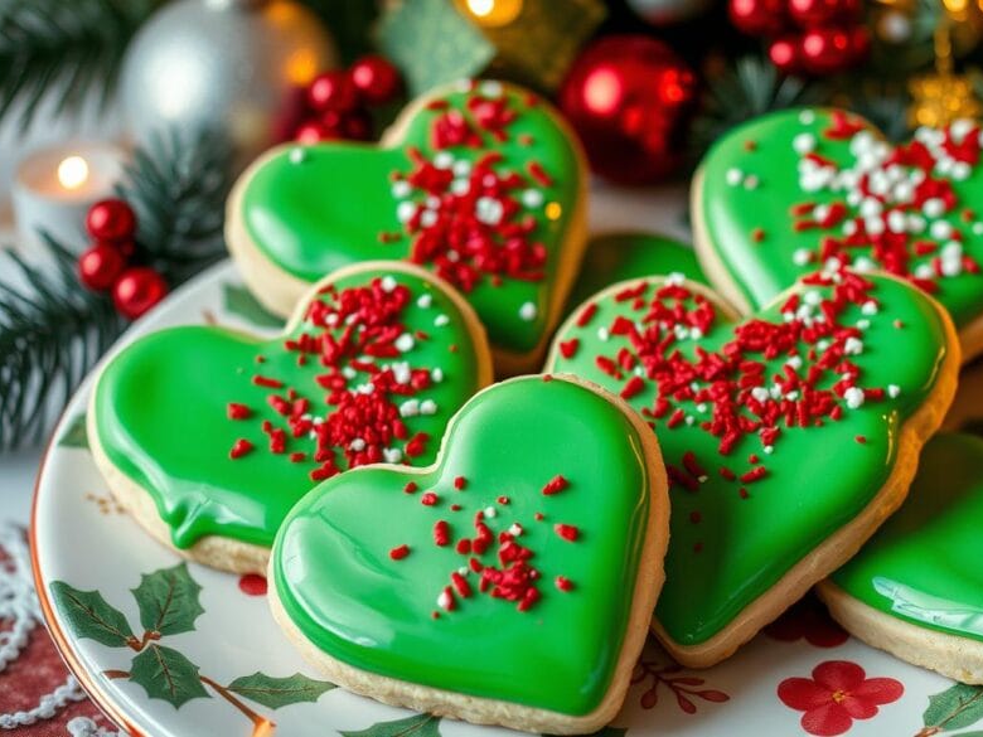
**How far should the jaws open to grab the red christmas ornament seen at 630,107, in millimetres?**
41

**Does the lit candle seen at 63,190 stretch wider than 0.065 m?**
No.

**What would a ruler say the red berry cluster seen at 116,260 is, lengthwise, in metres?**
0.032

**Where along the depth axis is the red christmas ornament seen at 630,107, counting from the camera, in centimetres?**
56.0

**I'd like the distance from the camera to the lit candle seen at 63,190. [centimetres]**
58.8

